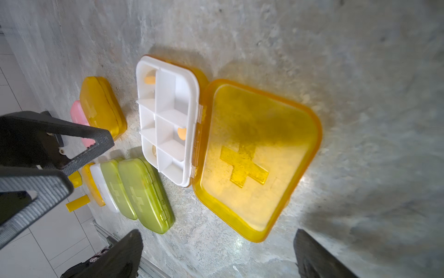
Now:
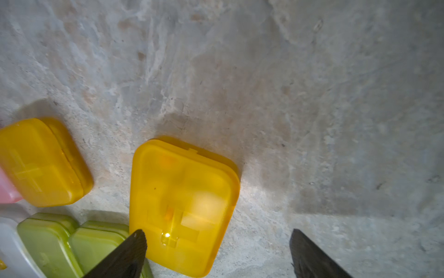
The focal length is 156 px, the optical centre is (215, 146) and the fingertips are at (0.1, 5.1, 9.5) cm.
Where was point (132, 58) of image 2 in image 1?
[121, 1]
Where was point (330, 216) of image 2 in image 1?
[293, 81]
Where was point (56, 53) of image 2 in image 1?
[95, 27]
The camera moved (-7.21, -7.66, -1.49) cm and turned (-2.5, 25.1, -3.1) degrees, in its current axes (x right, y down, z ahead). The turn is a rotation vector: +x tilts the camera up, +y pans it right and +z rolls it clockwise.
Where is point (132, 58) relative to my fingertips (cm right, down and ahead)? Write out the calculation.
Same point in image 1: (121, 1)
Lens distortion: small
Without the rotation = (121, 1) rotated by (2.5, -25.1, 3.1) degrees = (-14, -107)
Disparity in y = -107 - 58 = -165 px
Pixels from centre = -107 - 146 = -253 px
Depth = (focal length * move down - pixels from centre * move ahead) / disparity = (156 * (-7.66) - (-253) * (-1.49)) / (-165) = (-1194.96 - 376.97) / (-165) = -1571.93 / (-165) = 9.5 cm
Right of the camera ~ -5.0 cm
Down from the camera ~ -5.0 cm
From the fingertips = (right, down, depth) - fingertips = (-5.0, -5.0, 9.5) - (0.1, 5.1, 9.5) = (-5.1, -10.1, 0.0) cm
Between the fingers? no
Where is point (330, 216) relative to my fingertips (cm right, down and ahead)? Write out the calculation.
Same point in image 1: (293, 81)
Lens distortion: small
Without the rotation = (293, 81) rotated by (2.5, -25.1, 3.1) degrees = (223, 83)
Disparity in y = 83 - 216 = -133 px
Pixels from centre = 83 - 146 = -63 px
Depth = (focal length * move down - pixels from centre * move ahead) / disparity = (156 * (-7.66) - (-63) * (-1.49)) / (-133) = (-1194.96 - 93.87) / (-133) = -1288.83 / (-133) = 9.7 cm
Right of the camera ~ 7.3 cm
Down from the camera ~ 4.0 cm
From the fingertips = (right, down, depth) - fingertips = (7.3, 4.0, 9.7) - (0.1, 5.1, 9.5) = (7.2, -1.1, 0.2) cm
Between the fingers? no
